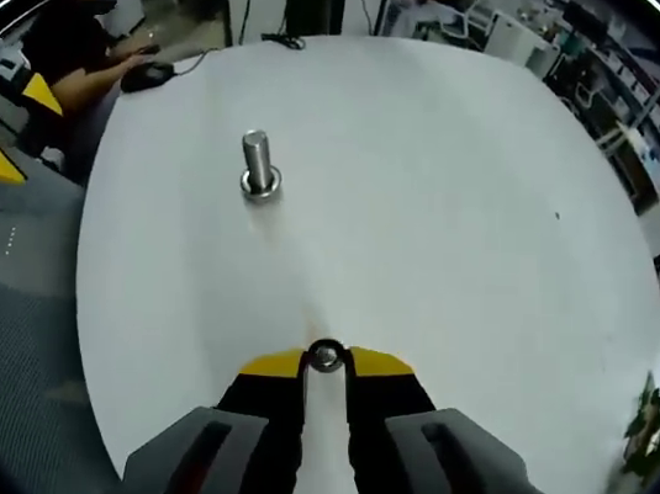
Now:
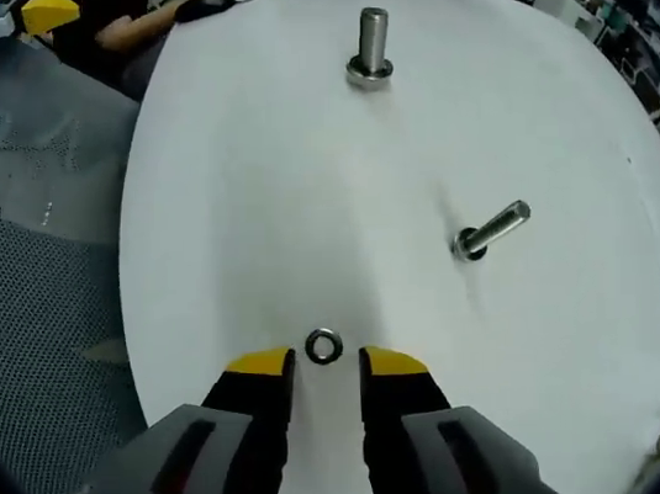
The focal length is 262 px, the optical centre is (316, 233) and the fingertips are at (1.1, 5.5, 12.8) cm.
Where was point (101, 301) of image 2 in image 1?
[59, 348]
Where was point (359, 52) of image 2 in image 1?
[250, 171]
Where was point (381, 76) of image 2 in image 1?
[270, 191]
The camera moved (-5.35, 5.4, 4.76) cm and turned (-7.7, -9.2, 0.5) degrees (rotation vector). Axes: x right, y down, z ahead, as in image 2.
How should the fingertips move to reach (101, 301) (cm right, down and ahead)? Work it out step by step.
Same point in image 1: (59, 348)
Lens distortion: too large to triangulate
Depth by eye: about 14.8 cm
Right of the camera: about -16.8 cm
Down from the camera: about 5.3 cm
From the fingertips = (right, down, depth) - fingertips = (-16.8, 5.3, 14.8) - (1.1, 5.5, 12.8) = (-17.9, -0.2, 2.0) cm
Between the fingers? no
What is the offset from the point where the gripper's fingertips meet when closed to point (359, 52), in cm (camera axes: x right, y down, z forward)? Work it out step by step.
Same point in image 1: (250, 171)
Lens distortion: too large to triangulate
Depth by eye: about 15.6 cm
Right of the camera: about 3.2 cm
Down from the camera: about -13.3 cm
From the fingertips = (right, down, depth) - fingertips = (3.2, -13.3, 15.6) - (1.1, 5.5, 12.8) = (2.1, -18.8, 2.8) cm
Between the fingers? no
